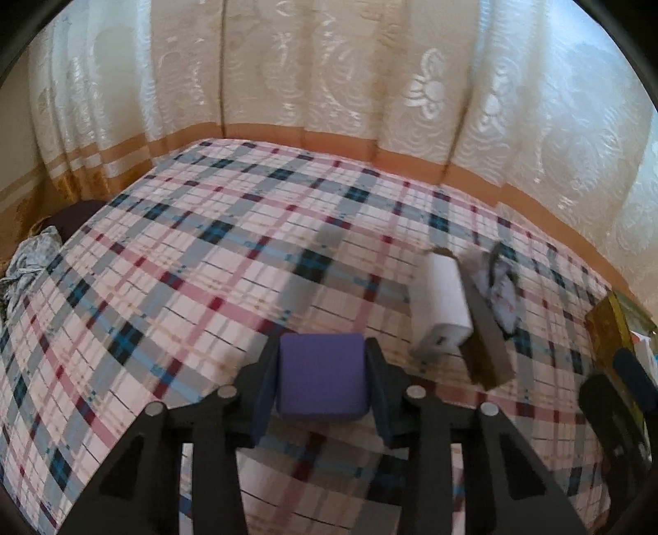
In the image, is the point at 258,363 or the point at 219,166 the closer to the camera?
the point at 258,363

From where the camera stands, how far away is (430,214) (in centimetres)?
22.6

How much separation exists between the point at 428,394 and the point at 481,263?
0.11 meters

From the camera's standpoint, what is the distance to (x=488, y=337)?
112 millimetres

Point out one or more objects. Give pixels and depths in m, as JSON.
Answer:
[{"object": "plaid tablecloth", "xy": [173, 264], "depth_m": 0.158}, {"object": "purple block", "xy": [322, 375], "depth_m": 0.103}, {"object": "white charger", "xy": [442, 305], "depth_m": 0.112}]

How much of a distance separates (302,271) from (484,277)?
11.9 centimetres

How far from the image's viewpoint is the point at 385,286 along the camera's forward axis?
16.2 cm

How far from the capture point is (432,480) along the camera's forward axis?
0.04 metres

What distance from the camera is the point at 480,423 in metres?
0.06

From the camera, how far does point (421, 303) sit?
0.13m

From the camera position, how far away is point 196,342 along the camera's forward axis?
0.12m

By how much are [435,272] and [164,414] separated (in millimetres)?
139

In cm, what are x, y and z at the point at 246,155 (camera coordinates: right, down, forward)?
(-9.4, -15.9, 27.8)

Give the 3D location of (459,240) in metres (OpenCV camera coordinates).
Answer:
(0.128, -0.039, 0.206)

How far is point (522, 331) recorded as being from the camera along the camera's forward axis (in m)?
0.15

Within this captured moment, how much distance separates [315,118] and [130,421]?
0.34m

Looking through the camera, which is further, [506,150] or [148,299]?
[506,150]
